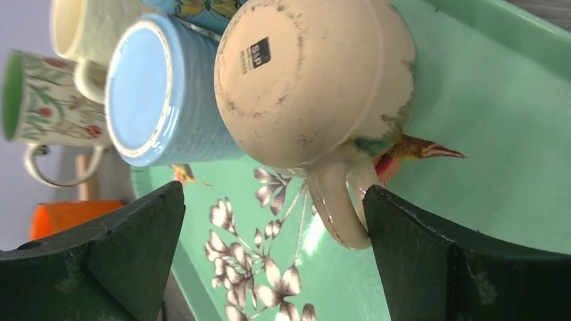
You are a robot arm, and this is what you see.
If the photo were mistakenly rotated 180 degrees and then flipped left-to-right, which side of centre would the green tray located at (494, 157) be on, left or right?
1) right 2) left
1) right
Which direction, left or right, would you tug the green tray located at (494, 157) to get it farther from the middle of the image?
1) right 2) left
1) right
